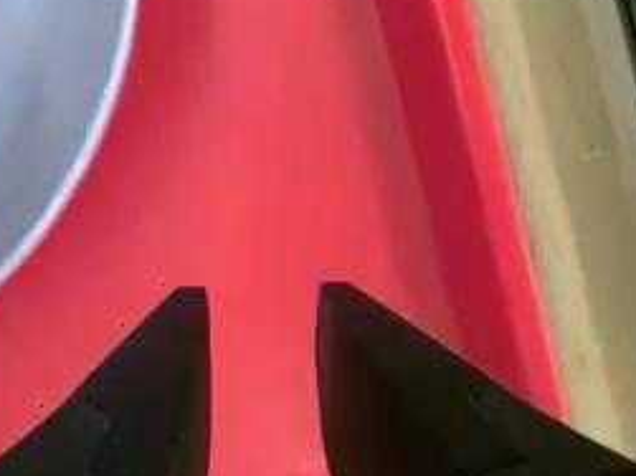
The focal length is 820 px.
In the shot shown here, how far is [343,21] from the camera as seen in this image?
242 millimetres

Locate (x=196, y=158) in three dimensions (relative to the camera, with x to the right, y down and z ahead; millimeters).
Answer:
(-37, -24, 248)

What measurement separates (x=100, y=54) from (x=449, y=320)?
12.3 centimetres

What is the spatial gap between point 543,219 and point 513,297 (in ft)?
0.097

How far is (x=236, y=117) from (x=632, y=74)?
4.32 inches

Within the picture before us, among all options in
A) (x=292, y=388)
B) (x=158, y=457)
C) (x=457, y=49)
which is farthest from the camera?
(x=292, y=388)

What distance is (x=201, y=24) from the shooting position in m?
0.246

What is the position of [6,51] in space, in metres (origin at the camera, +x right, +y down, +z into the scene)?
(-0.098, -0.058, 0.244)

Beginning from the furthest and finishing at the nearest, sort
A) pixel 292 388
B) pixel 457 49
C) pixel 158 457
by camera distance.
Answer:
pixel 292 388 > pixel 457 49 > pixel 158 457

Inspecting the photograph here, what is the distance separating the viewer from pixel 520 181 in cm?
23.9

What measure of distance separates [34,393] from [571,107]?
0.598ft

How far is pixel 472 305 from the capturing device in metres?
0.235

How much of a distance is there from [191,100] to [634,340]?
0.141 meters

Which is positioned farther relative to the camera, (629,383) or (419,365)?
(629,383)

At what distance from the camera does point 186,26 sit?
0.247m

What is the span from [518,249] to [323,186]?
5.7 cm

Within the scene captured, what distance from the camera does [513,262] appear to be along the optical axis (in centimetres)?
22.1

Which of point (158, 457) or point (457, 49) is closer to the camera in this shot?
point (158, 457)

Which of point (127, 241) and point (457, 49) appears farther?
point (127, 241)

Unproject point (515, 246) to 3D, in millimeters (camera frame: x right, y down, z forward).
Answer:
(49, 2, 221)

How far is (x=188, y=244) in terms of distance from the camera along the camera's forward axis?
24.9cm

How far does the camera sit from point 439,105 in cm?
22.8

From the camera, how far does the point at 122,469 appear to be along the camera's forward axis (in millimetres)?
61
